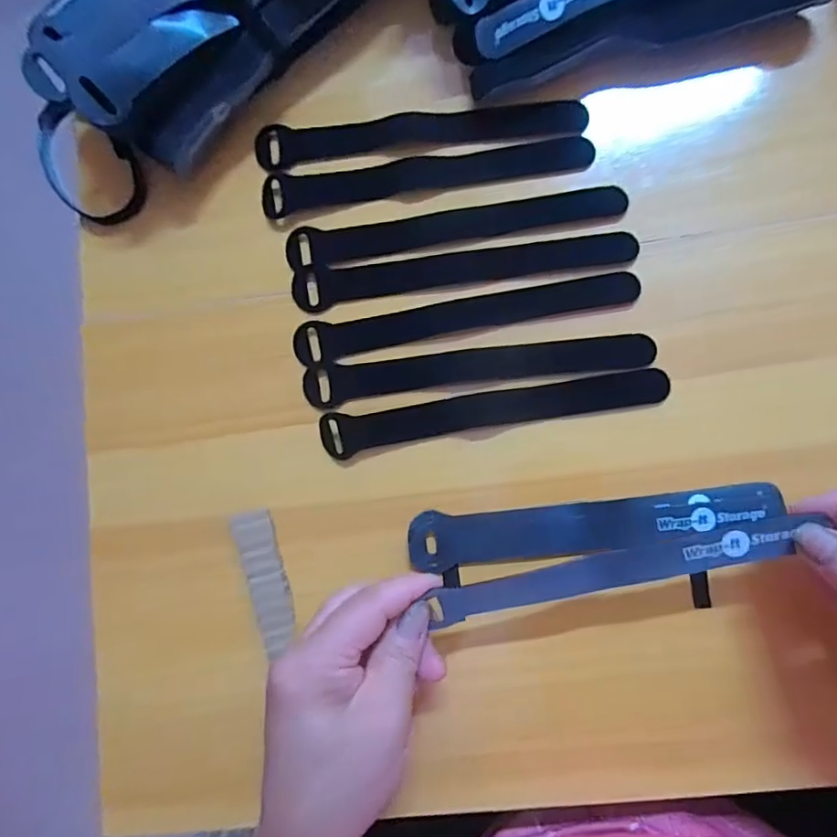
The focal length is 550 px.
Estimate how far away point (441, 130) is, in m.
0.322
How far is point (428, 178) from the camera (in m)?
0.319
